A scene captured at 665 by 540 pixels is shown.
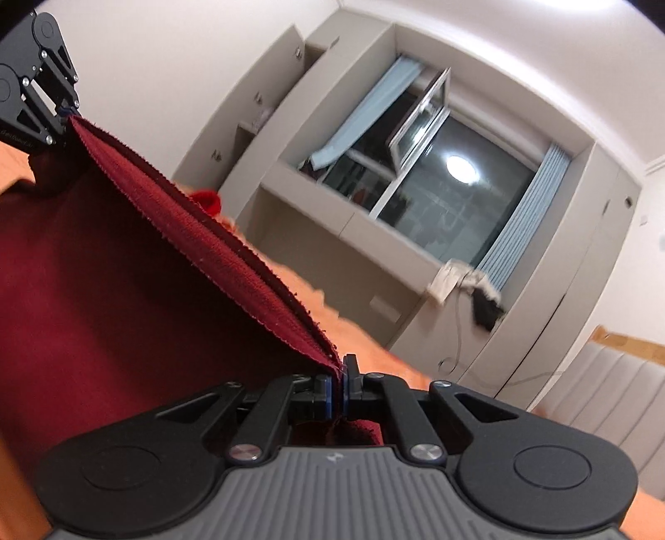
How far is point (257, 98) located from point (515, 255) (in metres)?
2.393

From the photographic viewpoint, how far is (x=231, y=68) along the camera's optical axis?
1675 mm

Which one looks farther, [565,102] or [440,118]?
[440,118]

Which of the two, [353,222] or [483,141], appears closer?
[353,222]

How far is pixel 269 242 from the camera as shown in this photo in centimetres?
256.6

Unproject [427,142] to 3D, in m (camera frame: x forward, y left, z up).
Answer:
(2.483, -0.821, 1.305)

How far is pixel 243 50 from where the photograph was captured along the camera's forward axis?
1.622 meters

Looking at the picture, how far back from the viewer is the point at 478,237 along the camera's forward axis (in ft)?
8.565

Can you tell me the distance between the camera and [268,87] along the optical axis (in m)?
2.072

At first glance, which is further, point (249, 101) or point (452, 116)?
point (452, 116)

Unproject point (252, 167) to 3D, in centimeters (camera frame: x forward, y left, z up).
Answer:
(203.5, 60.4, 85.2)

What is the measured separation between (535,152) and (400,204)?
4.643ft

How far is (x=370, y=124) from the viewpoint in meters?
2.290

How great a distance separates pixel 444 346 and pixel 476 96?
219.4cm

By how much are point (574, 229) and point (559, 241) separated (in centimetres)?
17.0

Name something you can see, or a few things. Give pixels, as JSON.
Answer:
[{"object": "dark red garment", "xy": [124, 290]}]

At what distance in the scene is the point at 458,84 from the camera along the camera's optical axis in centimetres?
218.1

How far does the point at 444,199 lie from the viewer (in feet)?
8.687
